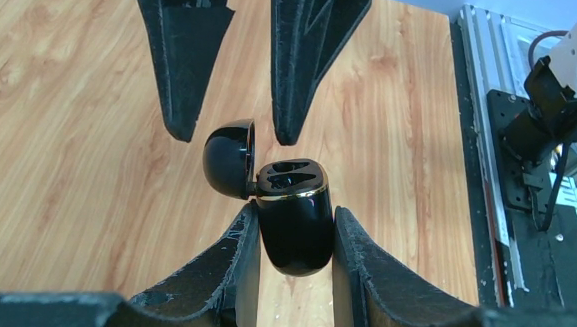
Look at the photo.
Tell me the distance from the camera to the point at (324, 200). Report lengths in centimeters. Tell me briefly.
Estimated at 12.3 centimetres.
Camera-to-point at (306, 127) range? Report lengths in centimeters. Answer in a sentence.
Its depth is about 53.1 centimetres.
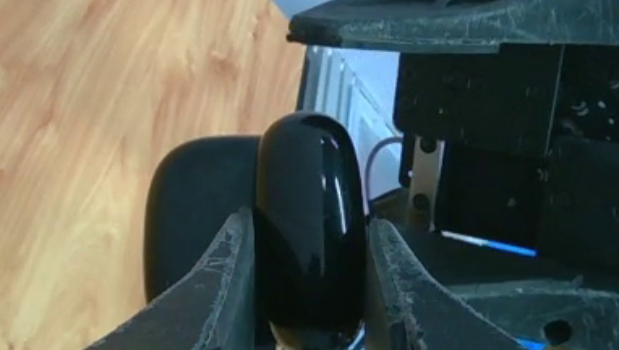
Tell me the distance from the camera to the point at (201, 279). Report lengths in centimeters. Tell me briefly.
Estimated at 10.4 centimetres.
Camera-to-point at (417, 295) range? Report lengths in centimeters. Answer in a sentence.
Its depth is about 10.0 centimetres.
